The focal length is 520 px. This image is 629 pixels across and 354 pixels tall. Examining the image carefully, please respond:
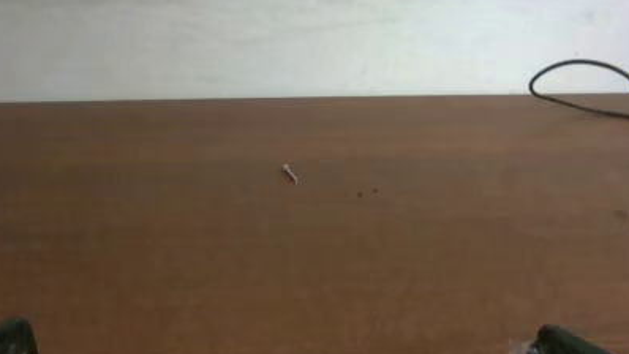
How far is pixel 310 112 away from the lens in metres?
0.587

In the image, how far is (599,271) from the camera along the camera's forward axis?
0.374 meters

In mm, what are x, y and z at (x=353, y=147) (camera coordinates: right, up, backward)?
(38, 30, -520)

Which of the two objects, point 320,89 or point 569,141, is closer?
point 569,141

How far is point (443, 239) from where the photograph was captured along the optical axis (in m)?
0.398

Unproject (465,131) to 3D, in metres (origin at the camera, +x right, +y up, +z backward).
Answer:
(0.163, 0.049, -0.561)

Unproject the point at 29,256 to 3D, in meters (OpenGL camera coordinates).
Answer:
(-0.205, -0.057, -0.361)

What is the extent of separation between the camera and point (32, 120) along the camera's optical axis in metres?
0.548

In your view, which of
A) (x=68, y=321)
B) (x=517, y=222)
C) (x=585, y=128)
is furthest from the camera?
(x=585, y=128)

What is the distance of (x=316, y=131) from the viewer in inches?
21.58

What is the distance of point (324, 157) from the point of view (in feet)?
1.645

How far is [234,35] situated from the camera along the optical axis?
1.905 ft

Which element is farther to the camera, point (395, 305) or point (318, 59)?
point (318, 59)

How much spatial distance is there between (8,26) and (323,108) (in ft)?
1.182

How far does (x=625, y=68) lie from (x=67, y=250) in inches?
26.33

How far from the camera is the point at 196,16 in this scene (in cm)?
56.4

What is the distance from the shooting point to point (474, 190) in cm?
46.1

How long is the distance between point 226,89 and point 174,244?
0.920ft

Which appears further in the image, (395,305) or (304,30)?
(304,30)

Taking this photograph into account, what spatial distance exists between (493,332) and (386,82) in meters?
0.377

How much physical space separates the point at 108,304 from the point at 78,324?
2.2 cm

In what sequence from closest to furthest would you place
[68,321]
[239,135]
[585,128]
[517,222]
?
[68,321], [517,222], [239,135], [585,128]

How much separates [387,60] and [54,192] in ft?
1.291
